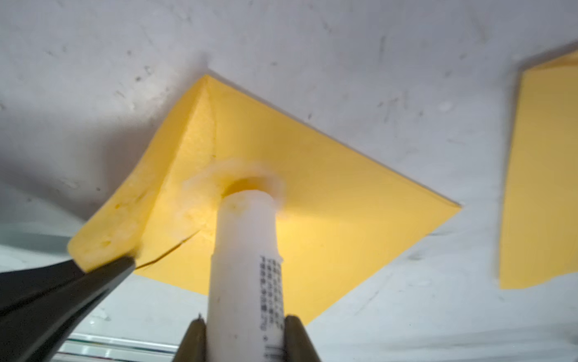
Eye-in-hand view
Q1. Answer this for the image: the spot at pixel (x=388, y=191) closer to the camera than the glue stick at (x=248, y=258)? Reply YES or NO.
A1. NO

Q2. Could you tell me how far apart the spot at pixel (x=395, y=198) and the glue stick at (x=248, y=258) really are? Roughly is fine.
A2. 6 cm

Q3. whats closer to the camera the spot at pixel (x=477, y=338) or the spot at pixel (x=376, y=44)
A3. the spot at pixel (x=376, y=44)

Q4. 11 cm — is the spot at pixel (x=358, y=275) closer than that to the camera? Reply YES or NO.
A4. NO

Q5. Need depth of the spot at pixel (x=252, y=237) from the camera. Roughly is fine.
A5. 9 cm

